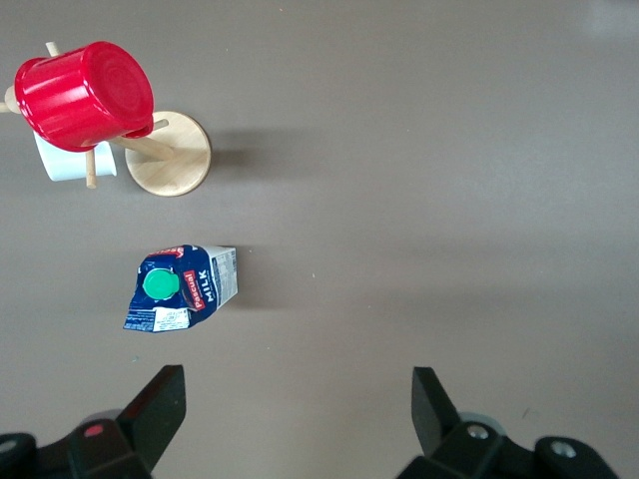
[request] Which is closest to the camera between the point at column 39, row 412 and the milk at pixel column 182, row 290?
[reply] milk at pixel column 182, row 290
[request] Could you check if the point at column 226, row 197 is closer to the camera than 98 cm?
[reply] yes
[request] Can you tell how far the point at column 57, row 159 is from the camera (cm)? No need to be exact. Number only.
[reply] 41
